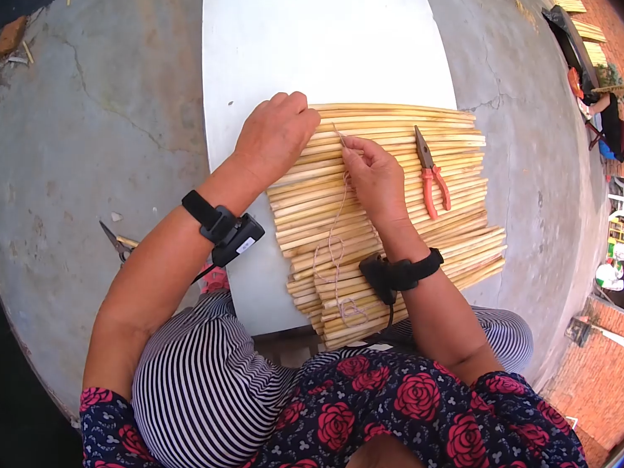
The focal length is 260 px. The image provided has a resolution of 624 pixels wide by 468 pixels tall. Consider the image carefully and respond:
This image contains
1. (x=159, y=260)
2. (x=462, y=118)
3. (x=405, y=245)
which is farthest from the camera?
(x=462, y=118)

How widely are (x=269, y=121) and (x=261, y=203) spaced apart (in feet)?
0.385

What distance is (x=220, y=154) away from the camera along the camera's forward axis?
12.15 inches

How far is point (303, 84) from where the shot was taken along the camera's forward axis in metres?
0.317

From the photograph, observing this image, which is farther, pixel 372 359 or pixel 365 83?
pixel 365 83

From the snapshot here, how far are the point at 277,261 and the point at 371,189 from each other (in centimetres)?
16.3

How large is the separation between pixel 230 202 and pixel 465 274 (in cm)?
41.3

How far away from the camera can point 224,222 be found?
24.7 centimetres

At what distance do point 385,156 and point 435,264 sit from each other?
13.9 cm

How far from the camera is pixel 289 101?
26.6 centimetres

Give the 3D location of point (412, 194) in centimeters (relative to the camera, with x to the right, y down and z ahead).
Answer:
(16.4, -6.5, 39.3)

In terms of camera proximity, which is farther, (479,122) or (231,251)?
(479,122)

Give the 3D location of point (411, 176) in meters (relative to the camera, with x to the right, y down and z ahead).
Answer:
(0.161, -0.092, 0.385)

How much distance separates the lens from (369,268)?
0.331m

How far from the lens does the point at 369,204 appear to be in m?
0.293

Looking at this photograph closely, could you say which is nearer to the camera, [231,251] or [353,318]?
[231,251]

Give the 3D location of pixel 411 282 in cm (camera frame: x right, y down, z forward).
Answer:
(11.6, 5.6, 28.0)

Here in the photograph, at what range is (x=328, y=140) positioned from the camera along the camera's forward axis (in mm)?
335

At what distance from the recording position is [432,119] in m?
0.377

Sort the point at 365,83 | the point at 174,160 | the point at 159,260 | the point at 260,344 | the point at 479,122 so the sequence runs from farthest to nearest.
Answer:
the point at 479,122 > the point at 260,344 > the point at 174,160 > the point at 365,83 > the point at 159,260

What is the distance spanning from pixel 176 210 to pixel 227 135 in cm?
12.9

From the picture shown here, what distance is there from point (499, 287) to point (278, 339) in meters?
0.900

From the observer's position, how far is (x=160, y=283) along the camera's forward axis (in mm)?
213
